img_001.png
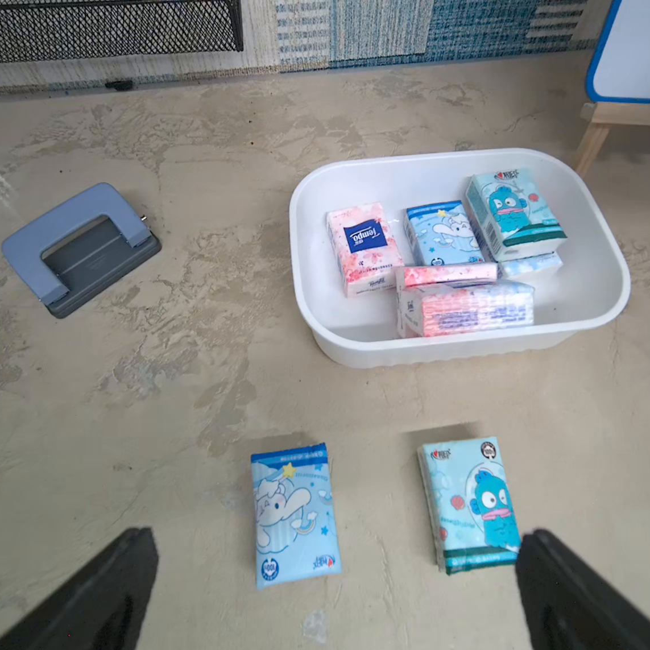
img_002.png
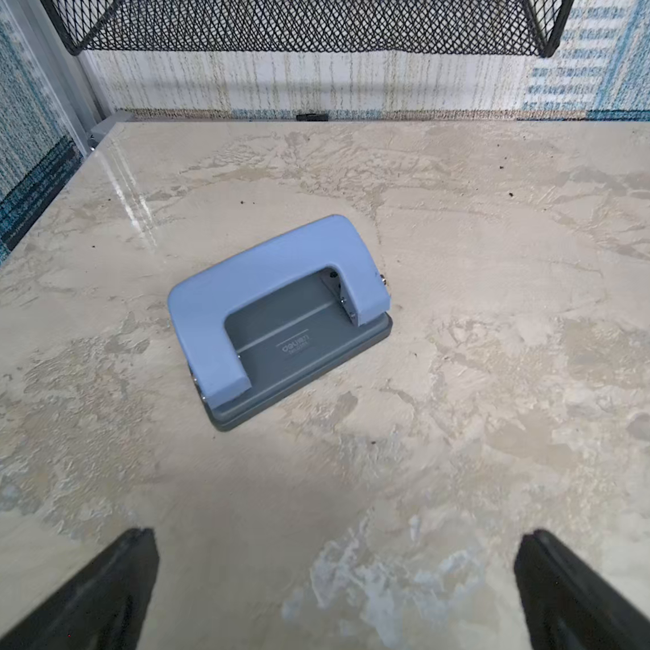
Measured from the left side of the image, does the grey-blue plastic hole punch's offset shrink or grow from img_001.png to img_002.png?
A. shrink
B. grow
B
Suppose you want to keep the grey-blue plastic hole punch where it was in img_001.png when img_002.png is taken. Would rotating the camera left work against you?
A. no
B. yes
B
